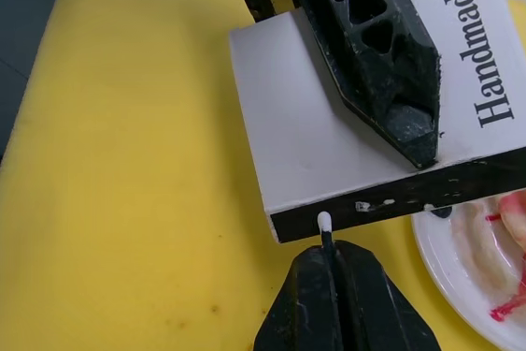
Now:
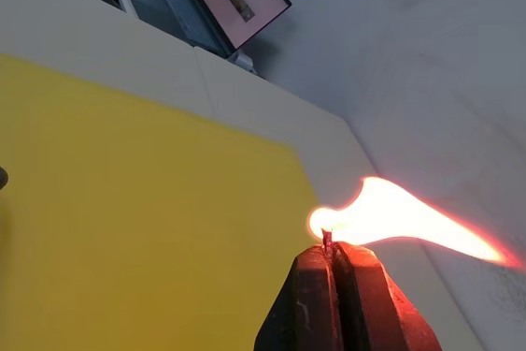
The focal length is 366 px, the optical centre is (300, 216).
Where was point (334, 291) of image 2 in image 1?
on the gripper
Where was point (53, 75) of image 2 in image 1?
out of view
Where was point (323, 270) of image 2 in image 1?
on the gripper
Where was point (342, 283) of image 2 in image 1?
on the gripper
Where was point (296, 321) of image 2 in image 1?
on the gripper
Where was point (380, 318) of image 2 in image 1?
on the gripper
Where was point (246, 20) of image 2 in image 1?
out of view
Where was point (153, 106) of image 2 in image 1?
out of view
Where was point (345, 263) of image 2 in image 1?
on the gripper
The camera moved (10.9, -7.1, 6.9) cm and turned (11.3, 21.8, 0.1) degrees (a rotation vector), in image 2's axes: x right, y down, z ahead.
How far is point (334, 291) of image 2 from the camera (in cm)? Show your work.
Match in image 1: it moves with the camera, so can't triangulate
Depth ≈ 7.3 cm
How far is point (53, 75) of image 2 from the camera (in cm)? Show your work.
Match in image 1: out of view, so can't triangulate
Depth ≈ 32.1 cm
